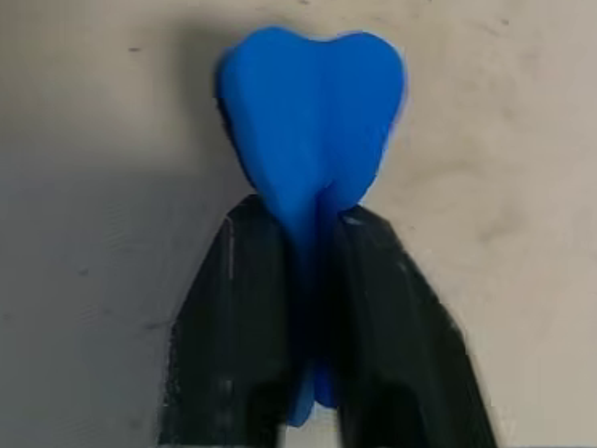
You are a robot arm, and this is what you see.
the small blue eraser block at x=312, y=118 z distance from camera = 11.0 cm.
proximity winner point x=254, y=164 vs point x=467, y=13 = Point x=254, y=164.
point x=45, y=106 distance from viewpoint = 10.9 cm.
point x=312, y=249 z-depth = 11.0 cm.
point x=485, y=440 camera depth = 7.4 cm.
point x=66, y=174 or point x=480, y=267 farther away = Point x=480, y=267.
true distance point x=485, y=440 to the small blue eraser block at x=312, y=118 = 5.8 cm.
